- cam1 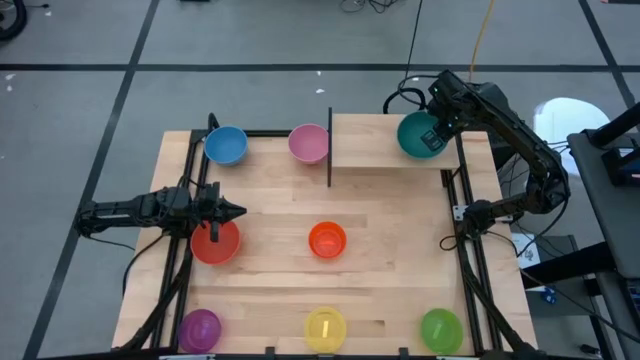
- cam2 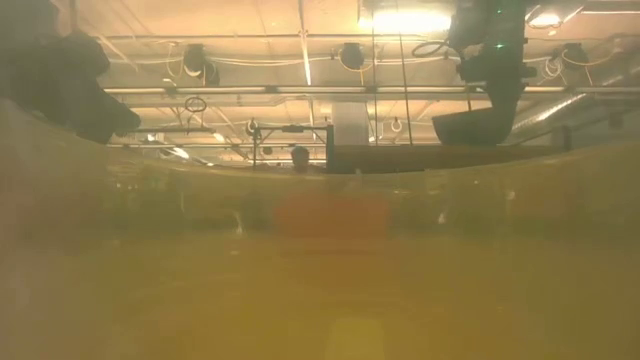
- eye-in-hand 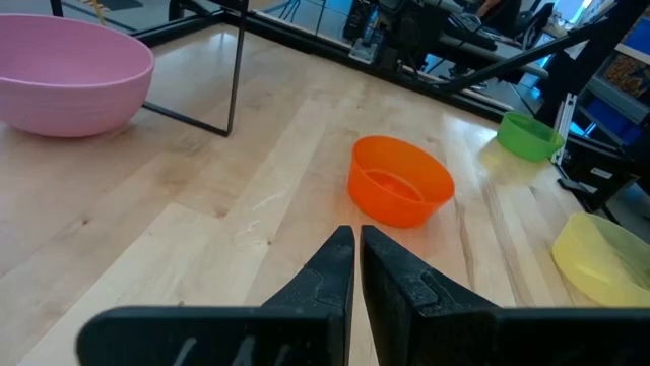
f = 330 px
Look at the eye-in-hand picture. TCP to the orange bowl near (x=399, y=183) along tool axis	279 millimetres.
